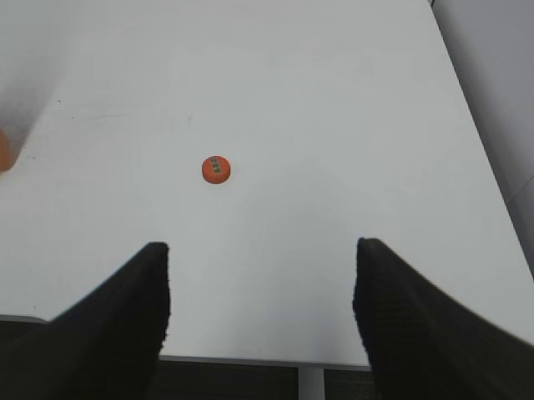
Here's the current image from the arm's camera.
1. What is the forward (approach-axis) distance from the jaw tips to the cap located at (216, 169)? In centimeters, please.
28.9cm.
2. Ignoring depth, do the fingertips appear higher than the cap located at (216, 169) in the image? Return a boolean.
False.
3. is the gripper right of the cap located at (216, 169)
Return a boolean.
True
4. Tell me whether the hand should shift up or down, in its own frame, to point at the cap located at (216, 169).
Down.
